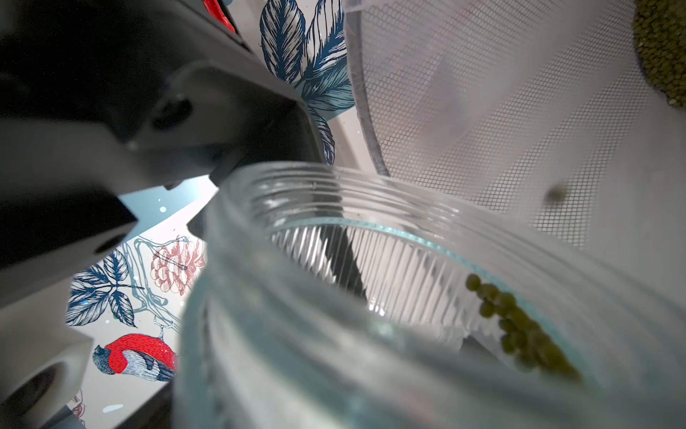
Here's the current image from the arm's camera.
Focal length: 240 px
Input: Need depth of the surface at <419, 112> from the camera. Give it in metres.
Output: roughly 0.183 m
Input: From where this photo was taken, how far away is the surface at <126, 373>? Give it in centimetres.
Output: roughly 49.1 cm
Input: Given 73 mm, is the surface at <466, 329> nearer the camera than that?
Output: no
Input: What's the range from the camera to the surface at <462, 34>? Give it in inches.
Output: roughly 6.1 in
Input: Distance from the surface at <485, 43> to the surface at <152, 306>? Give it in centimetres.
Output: roughly 63.6 cm
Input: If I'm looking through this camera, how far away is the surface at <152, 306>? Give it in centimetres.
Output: roughly 47.8 cm
